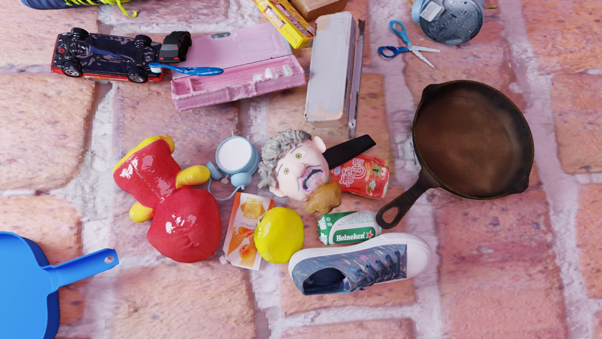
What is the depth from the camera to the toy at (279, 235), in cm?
71.2
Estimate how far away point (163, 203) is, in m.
0.640
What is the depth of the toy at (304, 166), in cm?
71.0
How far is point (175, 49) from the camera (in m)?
0.749
